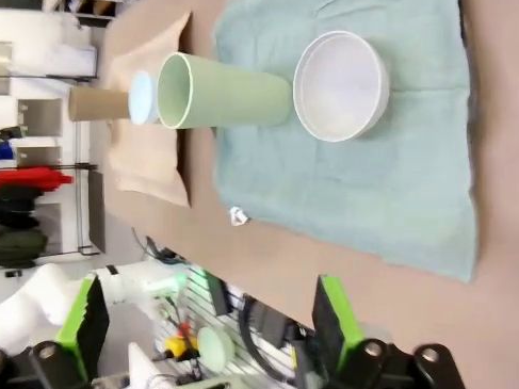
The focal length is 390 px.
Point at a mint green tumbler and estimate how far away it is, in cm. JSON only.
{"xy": [203, 92], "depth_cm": 39.7}
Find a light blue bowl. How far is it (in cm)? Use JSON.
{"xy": [143, 111], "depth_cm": 76.8}
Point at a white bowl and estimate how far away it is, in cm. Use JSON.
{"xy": [340, 78], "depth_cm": 40.1}
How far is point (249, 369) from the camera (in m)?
0.842
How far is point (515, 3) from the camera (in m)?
0.238
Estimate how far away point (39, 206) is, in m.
4.461
